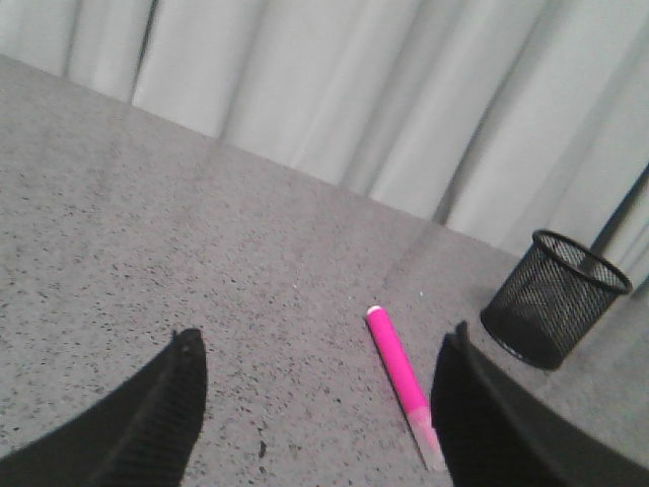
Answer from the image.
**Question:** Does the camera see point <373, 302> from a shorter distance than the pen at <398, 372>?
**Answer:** nope

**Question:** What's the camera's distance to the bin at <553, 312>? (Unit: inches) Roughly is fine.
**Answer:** around 16 inches

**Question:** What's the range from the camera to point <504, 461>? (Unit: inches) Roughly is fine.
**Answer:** around 3 inches

